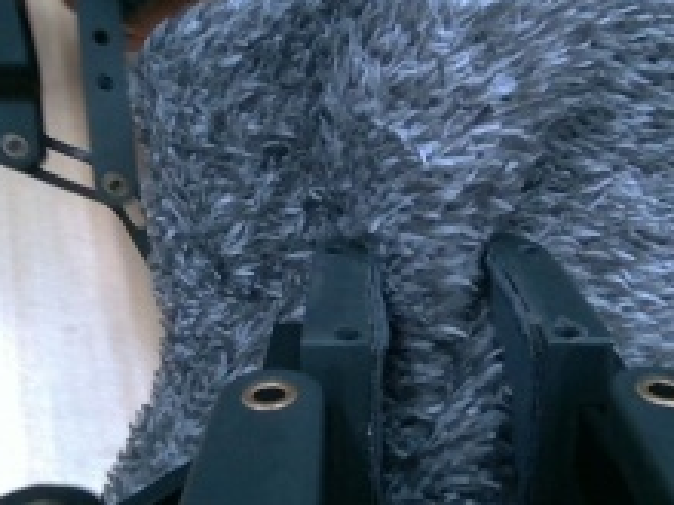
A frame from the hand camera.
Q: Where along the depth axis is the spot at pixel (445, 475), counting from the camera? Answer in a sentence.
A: The camera is separated from the spot at pixel (445, 475) by 8.7cm.
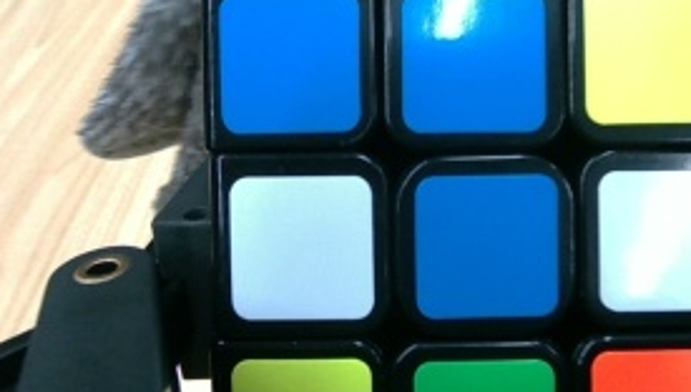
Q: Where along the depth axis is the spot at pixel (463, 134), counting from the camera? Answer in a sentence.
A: The camera is separated from the spot at pixel (463, 134) by 6.8cm.
